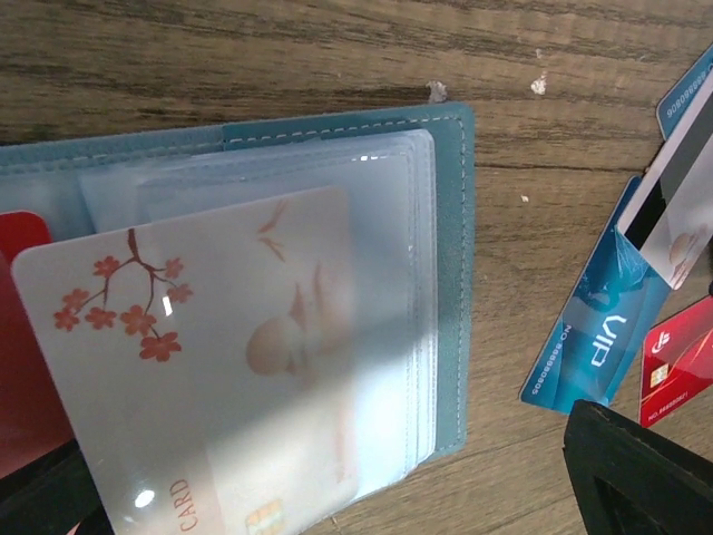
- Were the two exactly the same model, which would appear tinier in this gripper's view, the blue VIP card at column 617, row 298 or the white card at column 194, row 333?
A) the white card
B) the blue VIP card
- B) the blue VIP card
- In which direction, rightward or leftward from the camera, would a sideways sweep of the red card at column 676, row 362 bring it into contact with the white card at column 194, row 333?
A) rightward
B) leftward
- B) leftward
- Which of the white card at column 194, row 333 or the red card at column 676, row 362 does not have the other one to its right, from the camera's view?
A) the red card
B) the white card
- A) the red card
